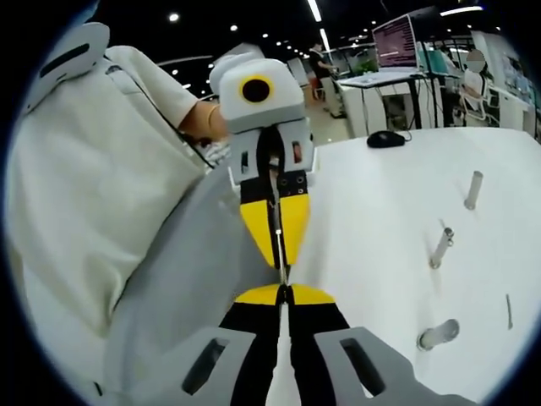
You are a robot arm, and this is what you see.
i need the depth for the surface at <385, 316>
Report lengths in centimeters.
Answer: ~14.4cm
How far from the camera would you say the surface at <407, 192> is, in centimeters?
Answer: ~26.0cm
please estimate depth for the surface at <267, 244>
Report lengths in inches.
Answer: ~4.5in
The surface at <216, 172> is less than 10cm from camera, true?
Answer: no
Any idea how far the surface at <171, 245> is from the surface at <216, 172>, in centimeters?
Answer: ~13.1cm
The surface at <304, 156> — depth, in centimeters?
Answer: ~13.6cm
